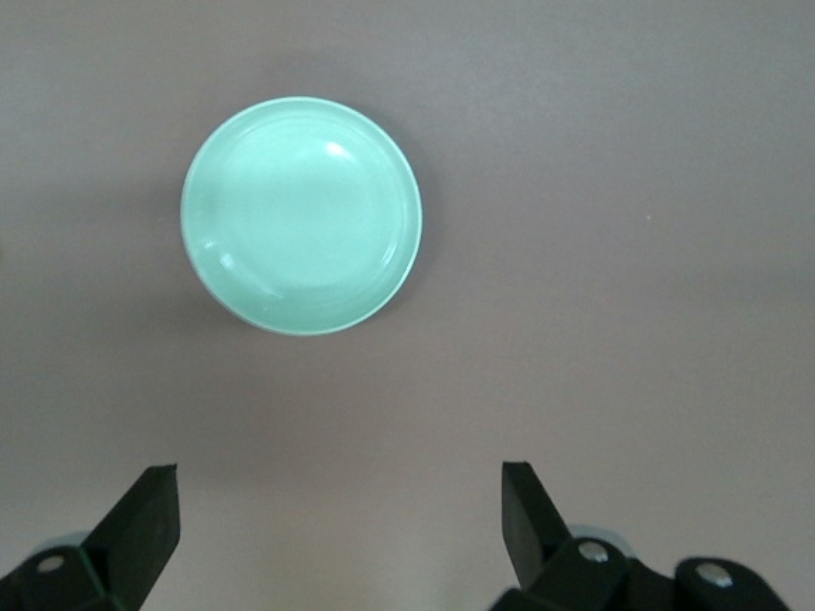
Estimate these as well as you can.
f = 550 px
The real width of the green plate at (302, 214) is roughly 19.9 cm.
